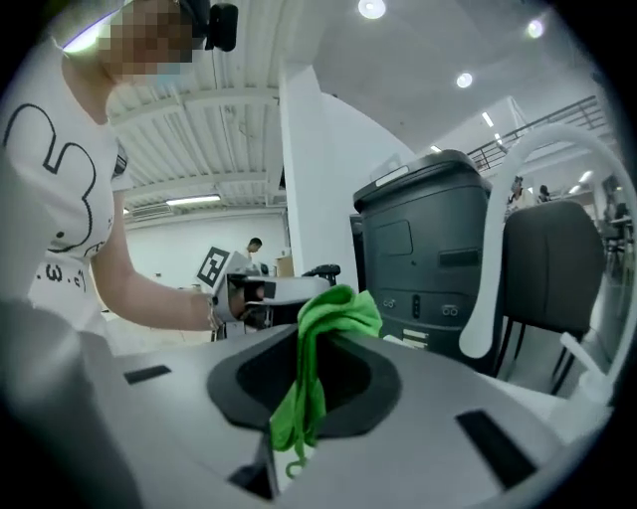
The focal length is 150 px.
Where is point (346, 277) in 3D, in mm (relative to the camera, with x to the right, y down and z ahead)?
(152, 103, 626)

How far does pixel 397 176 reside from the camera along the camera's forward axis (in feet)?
1.371

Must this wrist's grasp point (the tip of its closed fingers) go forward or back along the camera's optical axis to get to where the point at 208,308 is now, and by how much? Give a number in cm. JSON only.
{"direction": "forward", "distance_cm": 8.1}

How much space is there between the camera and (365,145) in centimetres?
186.7

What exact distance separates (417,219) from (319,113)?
0.776 metres

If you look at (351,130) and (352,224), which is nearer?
(352,224)

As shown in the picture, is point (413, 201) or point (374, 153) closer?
point (413, 201)

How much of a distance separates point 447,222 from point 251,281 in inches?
20.96

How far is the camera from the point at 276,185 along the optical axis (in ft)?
9.338

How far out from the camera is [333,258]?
2.011ft

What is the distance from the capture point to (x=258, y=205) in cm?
374.6

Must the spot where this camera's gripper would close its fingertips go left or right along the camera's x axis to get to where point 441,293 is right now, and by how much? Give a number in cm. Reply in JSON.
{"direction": "right", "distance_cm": 41.3}

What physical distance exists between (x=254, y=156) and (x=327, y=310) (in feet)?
9.402

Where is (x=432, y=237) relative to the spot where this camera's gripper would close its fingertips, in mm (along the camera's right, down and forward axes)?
(390, -106, 291)

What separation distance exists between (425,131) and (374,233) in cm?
607.3

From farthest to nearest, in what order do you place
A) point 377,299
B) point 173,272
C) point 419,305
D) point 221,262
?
point 173,272 > point 377,299 > point 419,305 > point 221,262

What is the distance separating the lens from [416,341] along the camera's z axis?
0.430 meters

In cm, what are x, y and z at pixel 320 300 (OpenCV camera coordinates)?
(0.7, 3.2, 9.8)

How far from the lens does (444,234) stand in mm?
366

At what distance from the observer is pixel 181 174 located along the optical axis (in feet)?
6.908

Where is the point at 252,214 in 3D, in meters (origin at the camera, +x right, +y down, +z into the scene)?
(-1.525, -1.032, 3.689)

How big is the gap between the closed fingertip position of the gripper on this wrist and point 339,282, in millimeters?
527

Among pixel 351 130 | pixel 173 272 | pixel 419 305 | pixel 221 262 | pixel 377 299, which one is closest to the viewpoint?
pixel 221 262

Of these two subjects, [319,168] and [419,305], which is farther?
[319,168]

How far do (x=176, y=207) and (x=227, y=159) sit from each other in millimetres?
2282

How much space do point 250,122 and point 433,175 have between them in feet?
7.190

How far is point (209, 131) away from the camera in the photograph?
1447mm
